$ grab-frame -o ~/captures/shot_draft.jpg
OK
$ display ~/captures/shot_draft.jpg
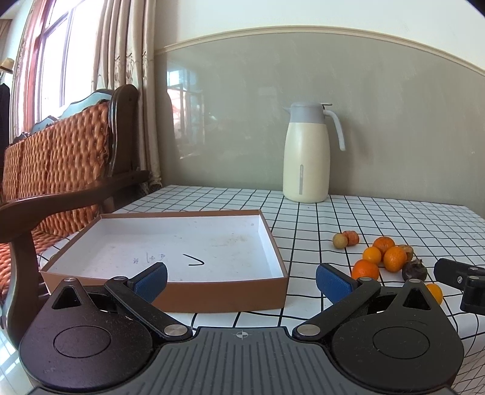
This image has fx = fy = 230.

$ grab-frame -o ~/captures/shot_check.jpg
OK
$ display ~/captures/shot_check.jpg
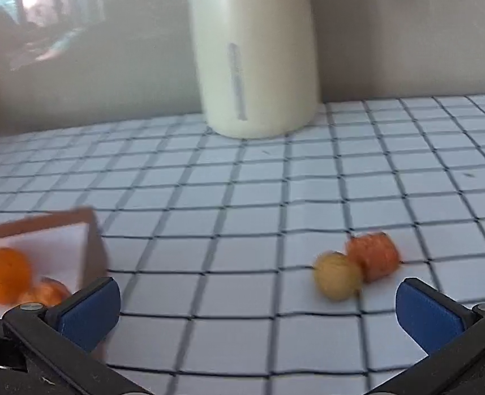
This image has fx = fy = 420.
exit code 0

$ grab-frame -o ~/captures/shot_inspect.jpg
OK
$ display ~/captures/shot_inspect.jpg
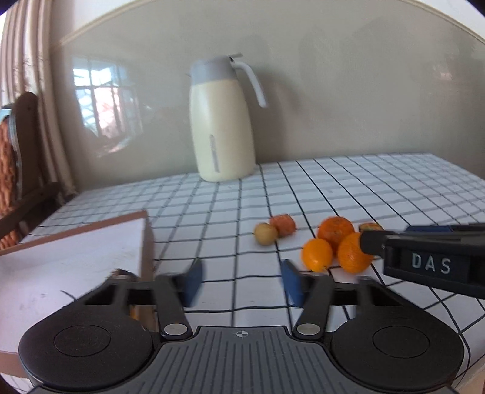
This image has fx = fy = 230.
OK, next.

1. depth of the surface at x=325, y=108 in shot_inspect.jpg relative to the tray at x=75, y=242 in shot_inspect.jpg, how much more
27.7 centimeters.
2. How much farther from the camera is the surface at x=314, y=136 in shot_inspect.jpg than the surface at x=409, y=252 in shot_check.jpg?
31.6 centimeters.
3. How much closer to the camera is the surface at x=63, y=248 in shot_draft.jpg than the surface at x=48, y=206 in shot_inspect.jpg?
25.5 centimeters.
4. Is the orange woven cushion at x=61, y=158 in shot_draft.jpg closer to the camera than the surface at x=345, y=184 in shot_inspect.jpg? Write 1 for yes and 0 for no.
0
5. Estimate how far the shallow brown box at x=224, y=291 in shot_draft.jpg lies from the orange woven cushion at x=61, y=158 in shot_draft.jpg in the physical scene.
98.7 centimeters.
